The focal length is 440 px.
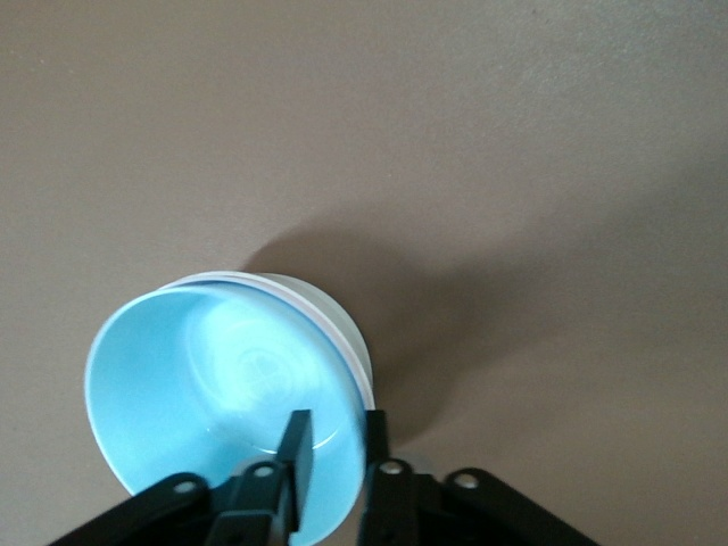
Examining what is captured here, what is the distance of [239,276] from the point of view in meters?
0.166

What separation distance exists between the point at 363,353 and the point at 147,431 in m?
0.096

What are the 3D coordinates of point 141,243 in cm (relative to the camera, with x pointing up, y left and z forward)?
(1.6, 11.3, 22.1)

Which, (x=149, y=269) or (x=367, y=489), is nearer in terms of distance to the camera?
(x=367, y=489)

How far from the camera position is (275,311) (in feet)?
0.514

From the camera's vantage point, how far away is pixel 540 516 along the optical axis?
3.75 inches

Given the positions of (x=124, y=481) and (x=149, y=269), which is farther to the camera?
(x=149, y=269)

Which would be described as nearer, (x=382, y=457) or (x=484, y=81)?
(x=382, y=457)

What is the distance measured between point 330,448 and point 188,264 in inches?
4.39

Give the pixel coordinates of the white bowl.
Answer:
(332, 311)

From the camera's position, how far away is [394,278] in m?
0.200

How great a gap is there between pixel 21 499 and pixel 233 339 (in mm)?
208

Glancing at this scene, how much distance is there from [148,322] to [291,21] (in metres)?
0.141

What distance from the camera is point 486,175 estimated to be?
0.601 ft

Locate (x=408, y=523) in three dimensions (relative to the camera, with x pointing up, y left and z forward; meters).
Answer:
(-0.051, -0.009, 0.089)

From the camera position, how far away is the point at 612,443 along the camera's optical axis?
0.632ft

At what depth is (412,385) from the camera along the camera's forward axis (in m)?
0.206

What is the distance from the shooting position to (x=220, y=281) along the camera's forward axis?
0.530 feet
